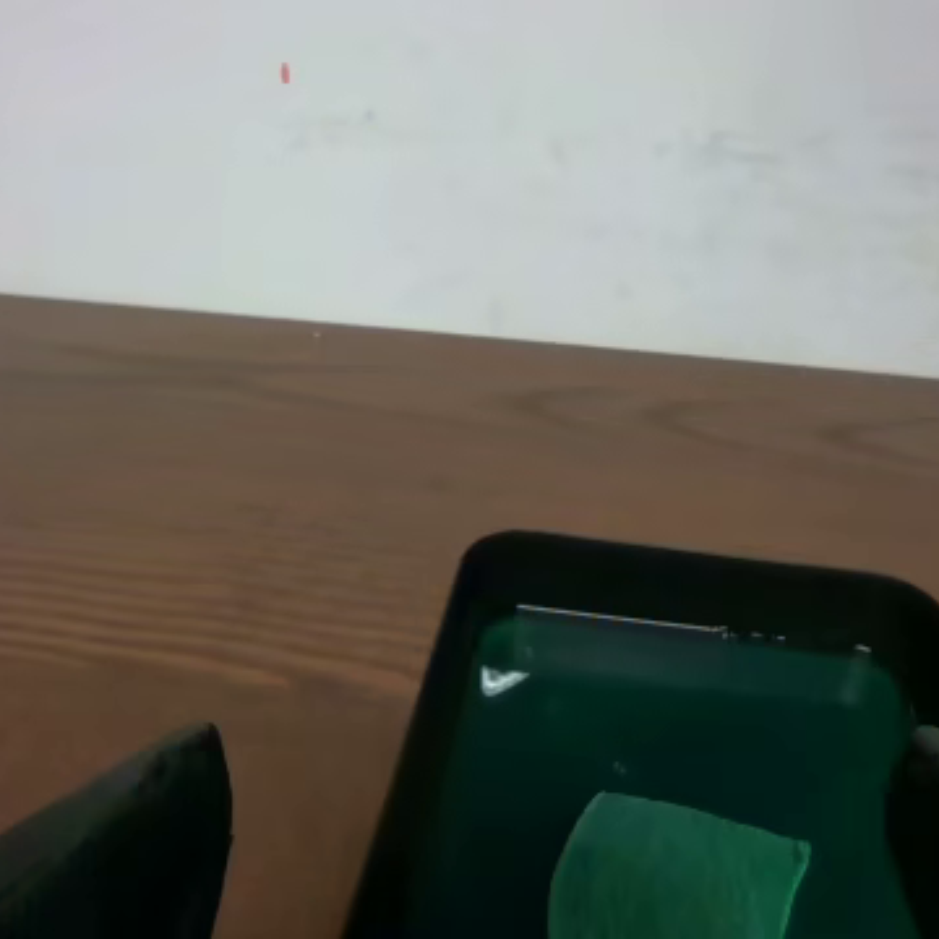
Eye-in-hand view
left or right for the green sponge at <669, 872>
right
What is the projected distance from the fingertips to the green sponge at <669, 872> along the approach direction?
0.090m
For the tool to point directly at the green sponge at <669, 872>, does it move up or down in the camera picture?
down
